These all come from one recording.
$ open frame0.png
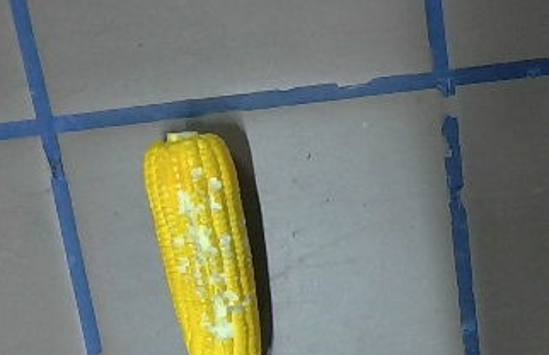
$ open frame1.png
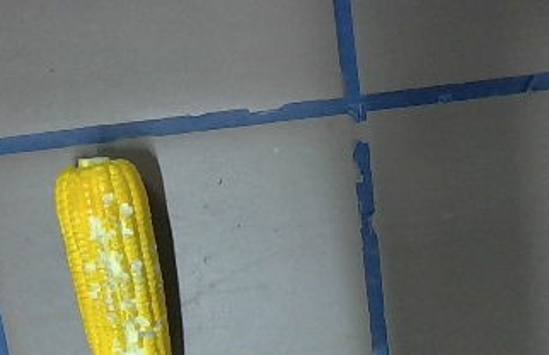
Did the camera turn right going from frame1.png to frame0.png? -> No
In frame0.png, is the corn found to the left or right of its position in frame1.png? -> Right
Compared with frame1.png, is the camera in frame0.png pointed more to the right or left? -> Left
